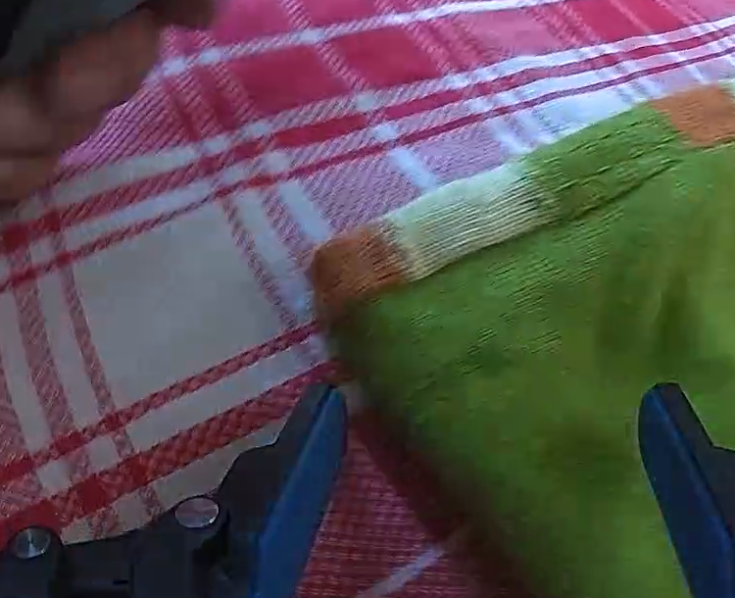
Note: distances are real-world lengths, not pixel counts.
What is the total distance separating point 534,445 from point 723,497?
45 mm

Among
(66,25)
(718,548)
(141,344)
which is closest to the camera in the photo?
(718,548)

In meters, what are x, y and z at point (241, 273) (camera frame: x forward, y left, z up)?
(0.140, 0.030, 0.006)

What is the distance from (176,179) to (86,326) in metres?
0.047

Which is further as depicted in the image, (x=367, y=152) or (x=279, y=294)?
(x=367, y=152)

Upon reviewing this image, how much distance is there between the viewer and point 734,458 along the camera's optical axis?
8.0cm

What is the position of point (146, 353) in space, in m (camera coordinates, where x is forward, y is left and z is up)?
(0.125, 0.048, -0.012)

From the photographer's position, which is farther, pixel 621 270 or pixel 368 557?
pixel 621 270

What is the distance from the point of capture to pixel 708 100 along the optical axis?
0.516 ft

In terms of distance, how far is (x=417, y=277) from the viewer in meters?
0.132

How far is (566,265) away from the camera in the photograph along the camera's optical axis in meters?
0.132

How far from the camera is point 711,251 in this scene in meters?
0.137

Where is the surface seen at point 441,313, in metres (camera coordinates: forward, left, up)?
(0.127, -0.016, -0.003)

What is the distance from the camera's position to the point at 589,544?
0.336ft

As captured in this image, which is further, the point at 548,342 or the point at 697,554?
the point at 548,342

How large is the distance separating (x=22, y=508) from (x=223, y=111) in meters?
0.119

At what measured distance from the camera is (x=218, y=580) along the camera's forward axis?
0.071 meters

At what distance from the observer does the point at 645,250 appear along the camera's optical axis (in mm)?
132

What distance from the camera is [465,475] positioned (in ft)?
0.374

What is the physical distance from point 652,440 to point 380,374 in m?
0.055

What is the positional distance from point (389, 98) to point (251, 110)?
44 mm

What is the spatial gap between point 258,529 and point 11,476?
0.216 ft

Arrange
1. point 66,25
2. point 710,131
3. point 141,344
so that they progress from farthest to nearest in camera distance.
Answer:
point 710,131, point 141,344, point 66,25
